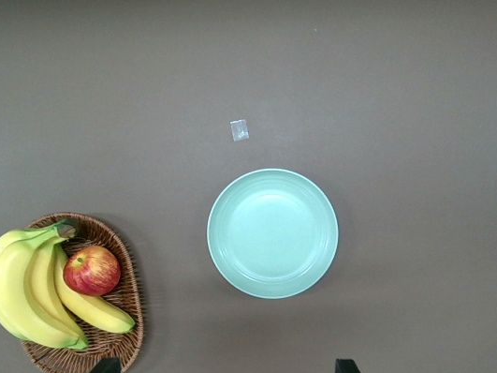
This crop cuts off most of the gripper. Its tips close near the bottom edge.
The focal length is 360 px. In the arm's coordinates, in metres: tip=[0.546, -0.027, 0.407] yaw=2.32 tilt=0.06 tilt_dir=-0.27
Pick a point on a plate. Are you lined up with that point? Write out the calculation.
Plate: pixel (272, 227)
Spot straight below the gripper: (259, 237)
Gap right in the image ≈ 0.021 m
Gap up in the image ≈ 0.016 m
Image right, in the arm's axes = (cos(yaw), sin(yaw)) = (cos(2.32), sin(2.32)) = (-0.681, 0.732)
Image up, in the arm's axes = (-sin(yaw), cos(yaw)) = (-0.732, -0.681)
Move = gap right × image right + gap up × image up = 0.021 × (-0.681, 0.732) + 0.016 × (-0.732, -0.681) = (-0.026, 0.004) m
Target = tip + move = (0.546, -0.027) + (-0.026, 0.004) = (0.520, -0.023) m
Length of the move = √((-0.026)² + 0.004²) = 0.026 m
Lined up (within 0.02 m)? 0.026 ≥ 0.02, so no
